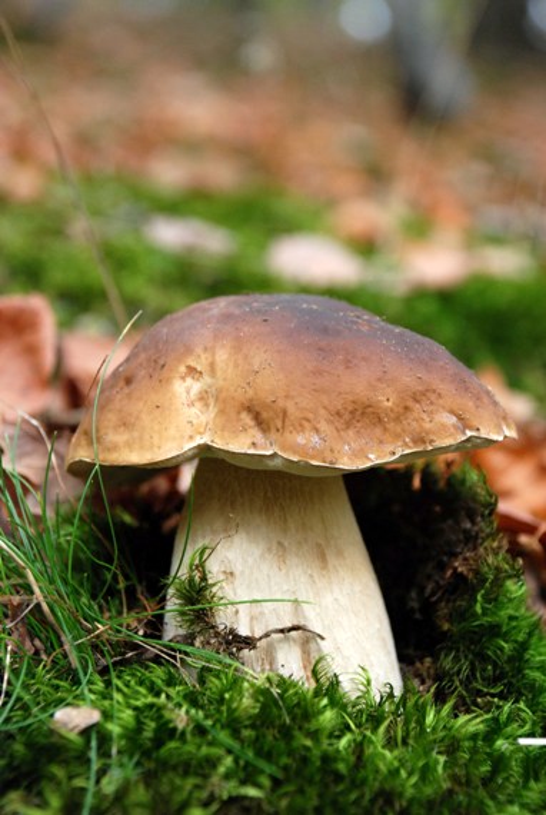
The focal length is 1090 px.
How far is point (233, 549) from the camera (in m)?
0.314
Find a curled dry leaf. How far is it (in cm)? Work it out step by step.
Location: (315, 260)
Edges: (267, 252), (365, 270)
Size in the image = sqrt((365 - 267)**2 + (270 - 252)**2) = 100 px
True size ~ 5.9 cm
Depth = focal length * true size / size in the image = 1090 * 5.9 / 100 = 64.3 cm
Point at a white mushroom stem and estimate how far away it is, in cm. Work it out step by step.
Location: (290, 571)
Edges: (199, 465), (396, 691)
Size in the image = sqrt((396 - 199)**2 + (691 - 465)**2) = 300 px
True size ~ 8.7 cm
Depth = focal length * true size / size in the image = 1090 * 8.7 / 300 = 31.6 cm
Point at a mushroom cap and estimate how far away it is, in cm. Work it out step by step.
Location: (282, 393)
Edges: (97, 398), (488, 389)
Size in the image = sqrt((488 - 97)**2 + (398 - 389)**2) = 391 px
True size ~ 10.6 cm
Depth = focal length * true size / size in the image = 1090 * 10.6 / 391 = 29.5 cm
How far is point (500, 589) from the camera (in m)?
0.336
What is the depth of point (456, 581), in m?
0.345
